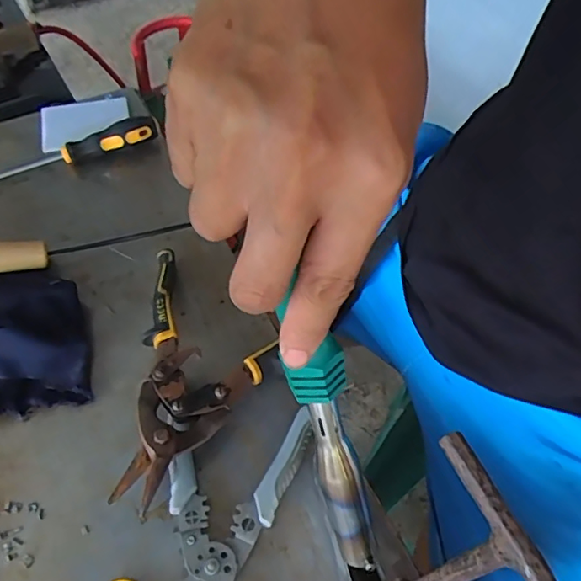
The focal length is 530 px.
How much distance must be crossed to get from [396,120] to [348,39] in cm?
2.8

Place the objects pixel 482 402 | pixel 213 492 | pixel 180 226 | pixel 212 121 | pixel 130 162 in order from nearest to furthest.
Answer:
pixel 212 121
pixel 213 492
pixel 482 402
pixel 180 226
pixel 130 162

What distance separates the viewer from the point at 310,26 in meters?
0.163

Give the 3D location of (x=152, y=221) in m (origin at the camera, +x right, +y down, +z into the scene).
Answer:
(-0.141, -0.070, 0.546)

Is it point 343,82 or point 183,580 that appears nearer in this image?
point 343,82

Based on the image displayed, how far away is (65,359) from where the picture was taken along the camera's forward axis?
0.443 m

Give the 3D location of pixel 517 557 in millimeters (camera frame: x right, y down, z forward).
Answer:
(73, 87, 172)

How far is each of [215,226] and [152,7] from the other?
101.49 inches

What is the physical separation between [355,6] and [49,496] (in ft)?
1.254

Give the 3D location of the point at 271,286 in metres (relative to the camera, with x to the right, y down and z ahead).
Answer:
(-0.007, -0.001, 0.183)

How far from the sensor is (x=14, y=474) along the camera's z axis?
1.298 ft

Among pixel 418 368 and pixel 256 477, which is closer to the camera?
pixel 256 477

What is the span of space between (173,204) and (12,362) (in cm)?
22.8

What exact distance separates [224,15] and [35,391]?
366 mm

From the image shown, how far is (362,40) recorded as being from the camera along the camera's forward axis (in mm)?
168

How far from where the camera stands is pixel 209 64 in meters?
0.161

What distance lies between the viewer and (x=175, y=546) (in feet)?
1.203

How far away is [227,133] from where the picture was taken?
0.530 ft

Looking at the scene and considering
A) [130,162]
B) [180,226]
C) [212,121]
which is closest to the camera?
[212,121]

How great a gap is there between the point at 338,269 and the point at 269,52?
0.242 ft

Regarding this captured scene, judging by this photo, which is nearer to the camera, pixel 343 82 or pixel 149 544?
pixel 343 82

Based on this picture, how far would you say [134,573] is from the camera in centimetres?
35.8

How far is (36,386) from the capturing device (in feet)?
1.419
